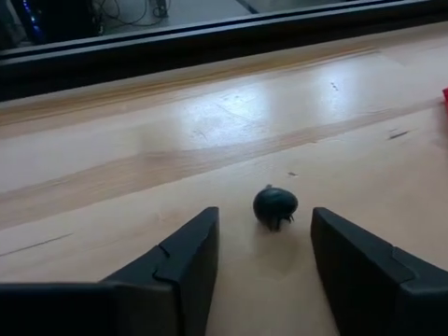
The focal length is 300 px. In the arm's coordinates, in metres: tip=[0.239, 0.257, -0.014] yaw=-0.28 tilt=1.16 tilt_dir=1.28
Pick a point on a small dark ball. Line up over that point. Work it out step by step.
Small dark ball: at (275, 201)
Where the gripper would land: (271, 223)
Gap right in the image ≈ 0.002 m
Gap up in the image ≈ 0.005 m
Image right, in the arm's axes = (cos(yaw), sin(yaw)) = (cos(-0.28), sin(-0.28)) = (0.961, -0.276)
Image up, in the arm's axes = (-sin(yaw), cos(yaw)) = (0.276, 0.961)
Move = gap right × image right + gap up × image up = 0.002 × (0.961, -0.276) + 0.005 × (0.276, 0.961) = (0.003, 0.004) m
New position = tip + move = (0.239, 0.257) + (0.003, 0.004) = (0.242, 0.261) m
Distance to move = √(0.003² + 0.004²) = 0.005 m
Lined up before the move (within 0.02 m)? 0.005 < 0.02, so yes
